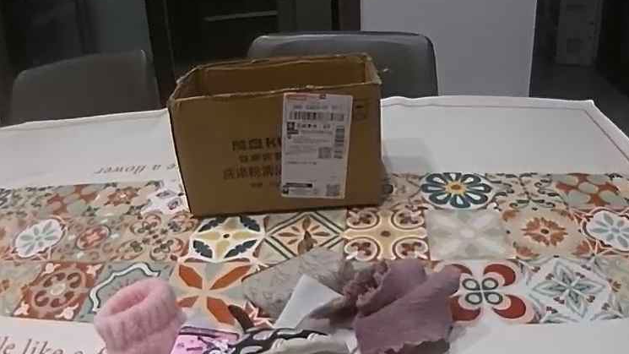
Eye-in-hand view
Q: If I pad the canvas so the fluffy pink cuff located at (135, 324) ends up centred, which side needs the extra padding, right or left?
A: Left.
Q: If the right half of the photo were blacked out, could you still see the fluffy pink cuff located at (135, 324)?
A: Yes.
